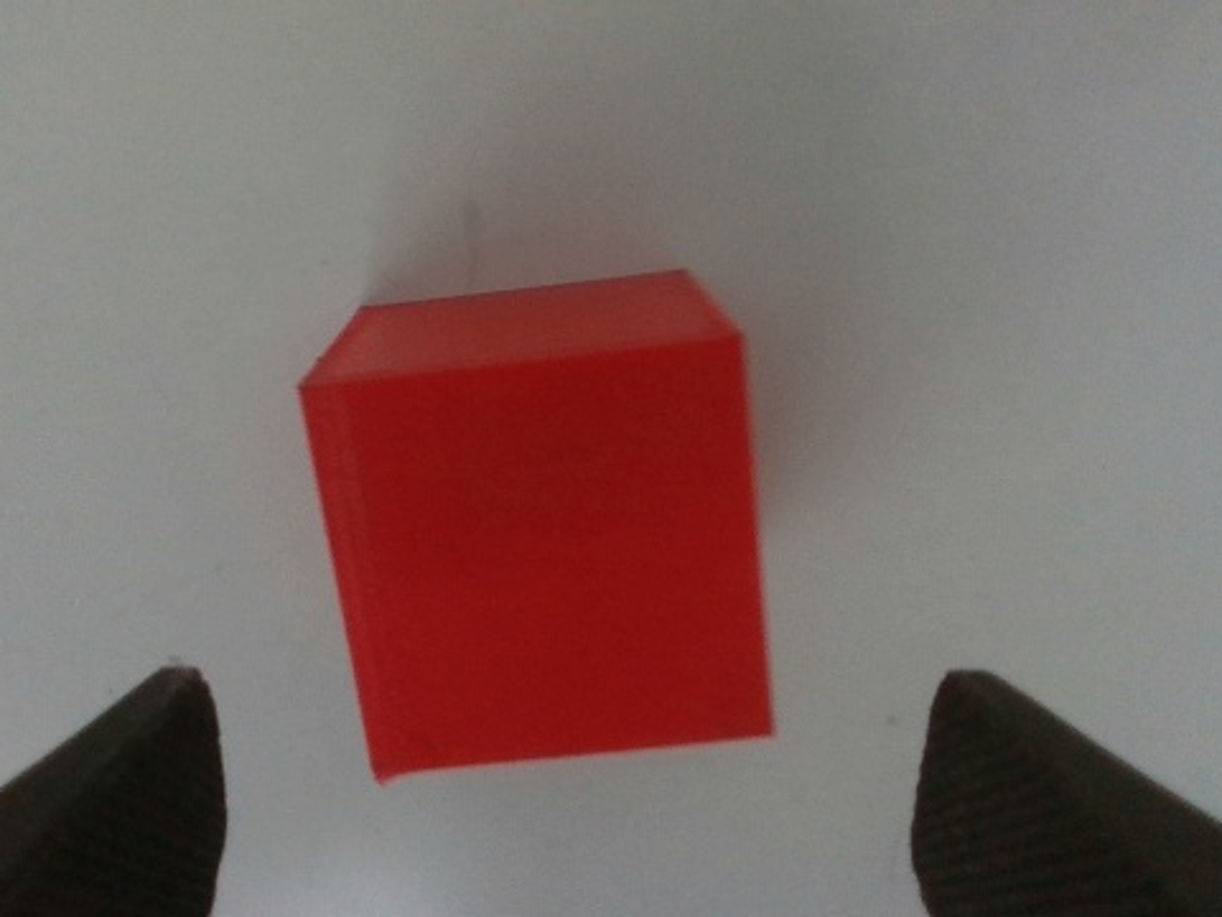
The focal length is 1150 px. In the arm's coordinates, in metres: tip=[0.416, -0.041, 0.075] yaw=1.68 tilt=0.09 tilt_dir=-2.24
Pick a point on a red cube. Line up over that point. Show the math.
Red cube: at (543, 548)
Where the gripper would land: (572, 658)
Gap right in the image ≈ -0.003 m
Gap up in the image ≈ 0.014 m
Image right, in the arm's axes = (cos(yaw), sin(yaw)) = (cos(1.68), sin(1.68)) = (-0.109, 0.994)
Image up, in the arm's axes = (-sin(yaw), cos(yaw)) = (-0.994, -0.109)
Move = gap right · image right + gap up · image up = -0.003 · (-0.109, 0.994) + 0.014 · (-0.994, -0.109) = (-0.014, -0.005) m
Goal = tip + move = (0.416, -0.041) + (-0.014, -0.005) = (0.402, -0.046) m
Length of the move = √((-0.014)² + (-0.005)²) = 0.015 m
Lined up to begin with (within 0.02 m)? 0.015 < 0.02, so yes
